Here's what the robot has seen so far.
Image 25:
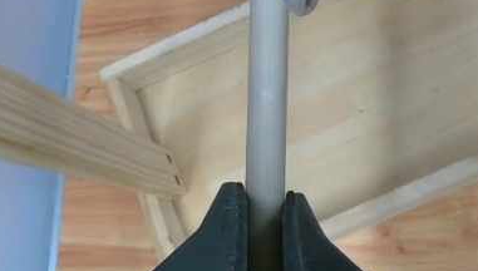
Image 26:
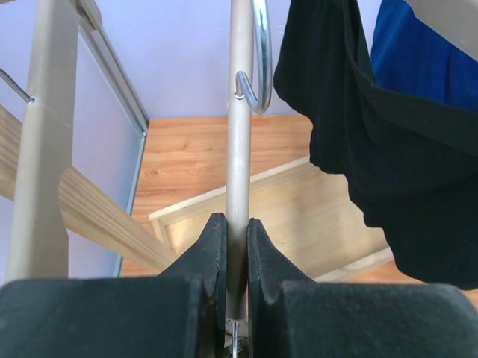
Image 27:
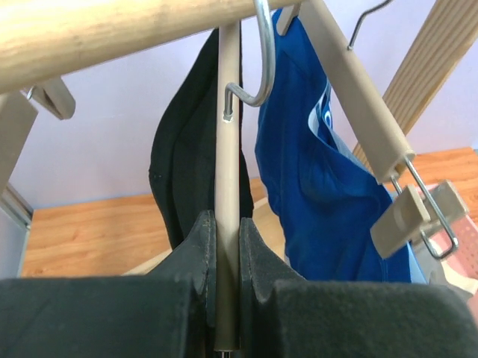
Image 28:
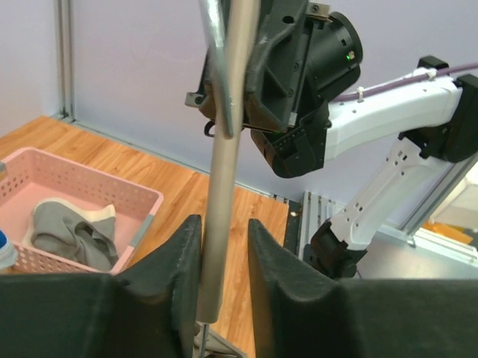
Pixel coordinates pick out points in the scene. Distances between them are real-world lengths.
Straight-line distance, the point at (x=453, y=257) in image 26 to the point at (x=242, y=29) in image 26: 11 inches.
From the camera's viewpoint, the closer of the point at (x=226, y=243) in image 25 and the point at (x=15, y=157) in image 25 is the point at (x=226, y=243) in image 25.
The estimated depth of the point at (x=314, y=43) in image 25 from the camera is 21 inches.
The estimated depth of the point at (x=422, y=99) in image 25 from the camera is 20 inches.
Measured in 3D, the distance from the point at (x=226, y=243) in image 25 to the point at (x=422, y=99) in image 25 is 18 inches.
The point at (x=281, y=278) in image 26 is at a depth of 3 inches.
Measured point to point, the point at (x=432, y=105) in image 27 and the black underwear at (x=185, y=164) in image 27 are 28 inches apart.
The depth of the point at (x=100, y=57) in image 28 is 33 inches.
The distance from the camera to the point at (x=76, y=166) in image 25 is 13 inches.
